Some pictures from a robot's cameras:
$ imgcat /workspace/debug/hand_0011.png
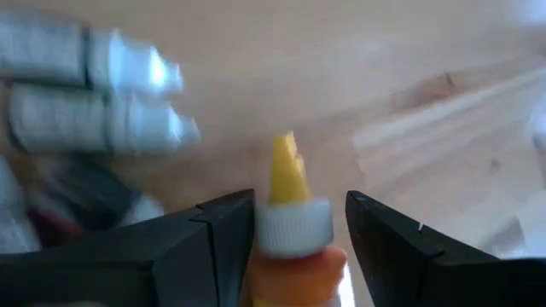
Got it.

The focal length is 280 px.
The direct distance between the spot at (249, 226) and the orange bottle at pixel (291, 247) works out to 1.5 cm.
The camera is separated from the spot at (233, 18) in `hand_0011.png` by 11.7 cm.
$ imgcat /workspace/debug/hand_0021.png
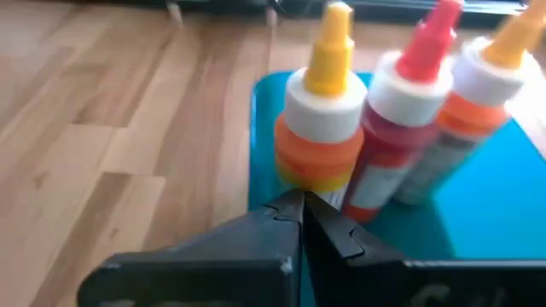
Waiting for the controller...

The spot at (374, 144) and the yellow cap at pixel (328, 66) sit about 4.2 cm from each other.
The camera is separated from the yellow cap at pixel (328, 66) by 8.3 cm.
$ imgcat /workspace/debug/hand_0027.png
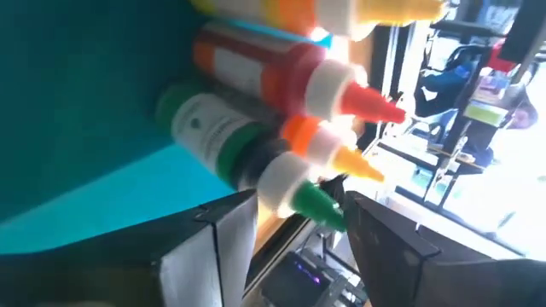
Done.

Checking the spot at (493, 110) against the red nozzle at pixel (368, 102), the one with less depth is the red nozzle at pixel (368, 102).
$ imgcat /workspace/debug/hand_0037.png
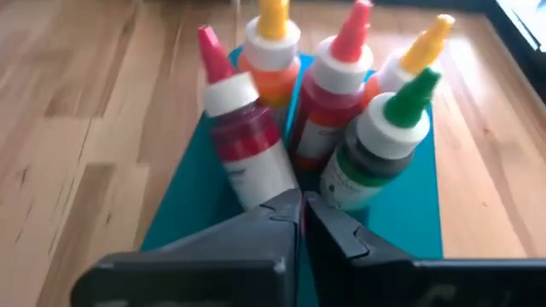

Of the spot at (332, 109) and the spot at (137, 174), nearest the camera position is the spot at (332, 109).
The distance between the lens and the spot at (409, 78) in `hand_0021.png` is 9.5 cm.
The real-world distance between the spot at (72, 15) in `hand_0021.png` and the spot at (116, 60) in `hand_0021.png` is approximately 10.7 cm.
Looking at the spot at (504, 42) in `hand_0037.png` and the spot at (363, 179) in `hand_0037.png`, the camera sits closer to the spot at (363, 179) in `hand_0037.png`.
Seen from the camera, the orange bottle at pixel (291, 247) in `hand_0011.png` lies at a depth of 9.0 cm.
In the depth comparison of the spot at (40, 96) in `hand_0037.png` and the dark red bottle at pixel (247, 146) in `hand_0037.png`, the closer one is the dark red bottle at pixel (247, 146) in `hand_0037.png`.
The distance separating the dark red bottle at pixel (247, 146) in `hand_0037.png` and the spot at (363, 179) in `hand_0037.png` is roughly 5.9 cm.
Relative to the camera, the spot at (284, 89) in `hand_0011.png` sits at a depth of 12.5 cm.
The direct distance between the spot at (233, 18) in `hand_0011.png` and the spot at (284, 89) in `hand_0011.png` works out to 3.7 cm.
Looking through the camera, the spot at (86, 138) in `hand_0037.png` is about 20.5 cm away.
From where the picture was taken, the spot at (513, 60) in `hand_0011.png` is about 20.2 cm away.
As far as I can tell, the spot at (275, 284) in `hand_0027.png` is 278.0 cm from the camera.
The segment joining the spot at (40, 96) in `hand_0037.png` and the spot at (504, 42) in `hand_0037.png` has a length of 47.3 cm.
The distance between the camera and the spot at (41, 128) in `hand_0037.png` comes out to 20.6 cm.
